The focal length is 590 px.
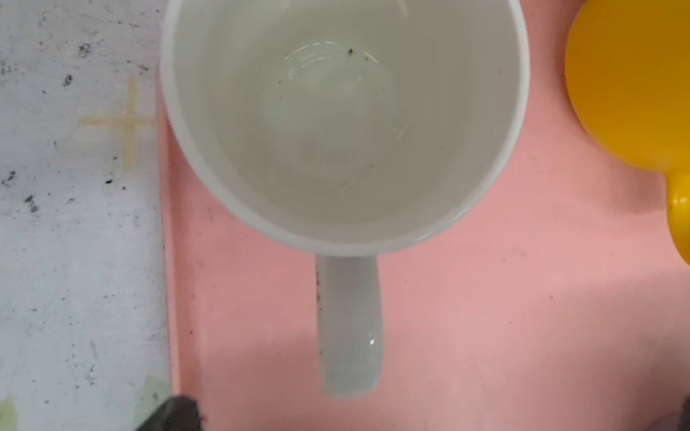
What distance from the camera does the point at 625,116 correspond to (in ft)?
0.640

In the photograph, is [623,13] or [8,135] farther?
[8,135]

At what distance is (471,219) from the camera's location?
238mm

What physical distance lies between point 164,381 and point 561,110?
178 mm

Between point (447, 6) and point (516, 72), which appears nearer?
point (516, 72)

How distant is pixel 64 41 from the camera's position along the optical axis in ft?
0.740

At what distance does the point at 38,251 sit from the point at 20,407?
47mm

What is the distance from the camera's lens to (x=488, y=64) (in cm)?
14.6

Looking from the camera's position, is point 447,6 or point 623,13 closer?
point 447,6

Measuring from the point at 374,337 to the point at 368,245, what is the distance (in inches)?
0.96

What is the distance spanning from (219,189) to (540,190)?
0.154 metres

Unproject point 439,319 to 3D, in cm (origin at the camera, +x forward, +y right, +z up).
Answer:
(23.8, 3.8, -3.6)

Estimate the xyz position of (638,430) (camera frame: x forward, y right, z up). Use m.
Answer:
(0.247, 0.123, -0.082)

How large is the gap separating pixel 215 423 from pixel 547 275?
0.437 ft

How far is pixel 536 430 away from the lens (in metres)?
0.243

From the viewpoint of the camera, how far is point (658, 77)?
0.545ft

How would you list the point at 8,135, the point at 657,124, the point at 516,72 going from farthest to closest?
1. the point at 8,135
2. the point at 657,124
3. the point at 516,72

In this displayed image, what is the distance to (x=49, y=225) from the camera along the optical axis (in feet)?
0.749

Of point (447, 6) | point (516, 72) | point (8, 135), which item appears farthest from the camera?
point (8, 135)

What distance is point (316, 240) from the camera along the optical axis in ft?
0.425

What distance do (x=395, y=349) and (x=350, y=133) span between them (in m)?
0.079

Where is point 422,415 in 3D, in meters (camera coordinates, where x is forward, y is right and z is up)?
(0.239, 0.032, -0.069)

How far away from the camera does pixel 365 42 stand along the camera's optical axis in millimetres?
223
